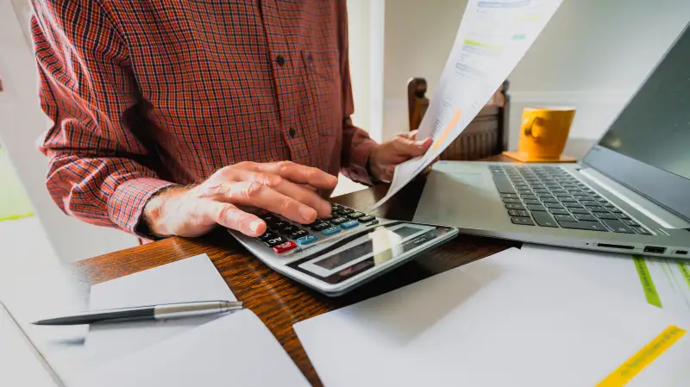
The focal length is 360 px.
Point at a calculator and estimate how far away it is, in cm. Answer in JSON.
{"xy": [340, 246], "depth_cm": 26.3}
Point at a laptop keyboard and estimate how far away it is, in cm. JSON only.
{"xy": [558, 201], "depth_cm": 34.9}
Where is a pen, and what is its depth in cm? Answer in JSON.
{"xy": [147, 313], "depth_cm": 22.3}
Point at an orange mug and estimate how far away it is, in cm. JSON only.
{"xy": [545, 132], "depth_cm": 63.1}
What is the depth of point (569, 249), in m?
0.29
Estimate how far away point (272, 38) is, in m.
0.47
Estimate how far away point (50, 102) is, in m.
0.41
